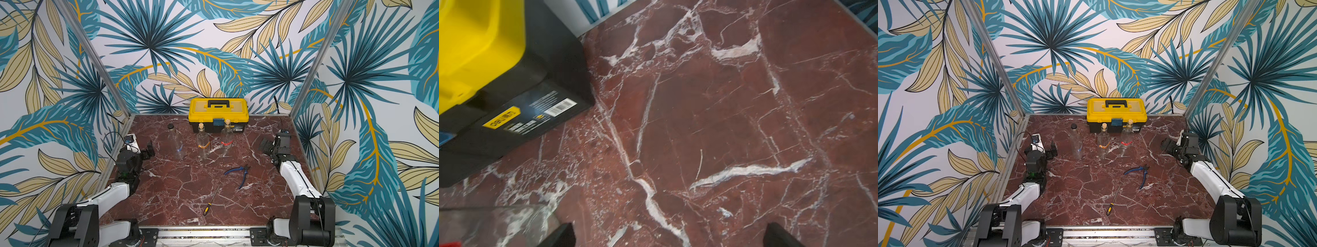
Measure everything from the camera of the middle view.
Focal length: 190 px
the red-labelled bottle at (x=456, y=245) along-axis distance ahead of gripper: 0.041 meters
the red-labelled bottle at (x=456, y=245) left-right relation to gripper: left
